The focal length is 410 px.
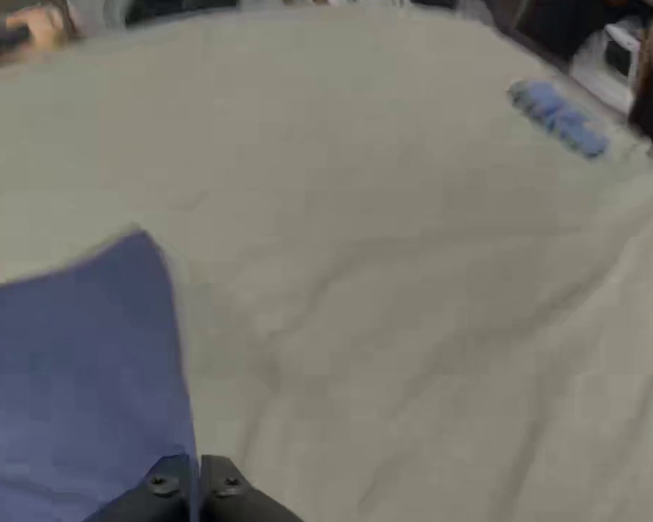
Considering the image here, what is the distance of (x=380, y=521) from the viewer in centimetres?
16.6

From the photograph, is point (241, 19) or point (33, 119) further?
point (241, 19)

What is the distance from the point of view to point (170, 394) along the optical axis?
190mm

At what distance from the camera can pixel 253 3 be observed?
1026 mm

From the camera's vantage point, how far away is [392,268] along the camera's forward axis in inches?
10.58

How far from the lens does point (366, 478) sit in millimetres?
179

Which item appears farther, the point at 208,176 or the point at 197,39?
the point at 197,39

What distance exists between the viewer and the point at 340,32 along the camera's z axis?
0.625m

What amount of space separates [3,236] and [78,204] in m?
0.071

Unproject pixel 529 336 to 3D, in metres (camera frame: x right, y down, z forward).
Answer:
(0.132, 0.044, 0.244)

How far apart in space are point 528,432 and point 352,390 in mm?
105

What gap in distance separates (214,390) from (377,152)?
0.826 ft

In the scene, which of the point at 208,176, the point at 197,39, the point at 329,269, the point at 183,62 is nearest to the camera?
the point at 329,269

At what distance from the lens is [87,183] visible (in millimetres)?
310

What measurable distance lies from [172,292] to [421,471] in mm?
172

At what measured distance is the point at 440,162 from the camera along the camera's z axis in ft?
1.185

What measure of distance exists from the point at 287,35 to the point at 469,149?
0.389 metres

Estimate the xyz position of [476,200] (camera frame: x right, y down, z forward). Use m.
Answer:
(0.125, -0.049, 0.329)

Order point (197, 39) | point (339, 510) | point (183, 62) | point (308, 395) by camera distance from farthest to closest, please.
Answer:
point (197, 39)
point (183, 62)
point (308, 395)
point (339, 510)

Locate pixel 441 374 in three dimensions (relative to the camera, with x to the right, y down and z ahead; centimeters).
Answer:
(6.6, 6.0, 22.1)

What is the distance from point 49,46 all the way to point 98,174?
1.301 meters

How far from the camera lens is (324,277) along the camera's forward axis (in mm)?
258

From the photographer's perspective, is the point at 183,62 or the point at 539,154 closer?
the point at 539,154
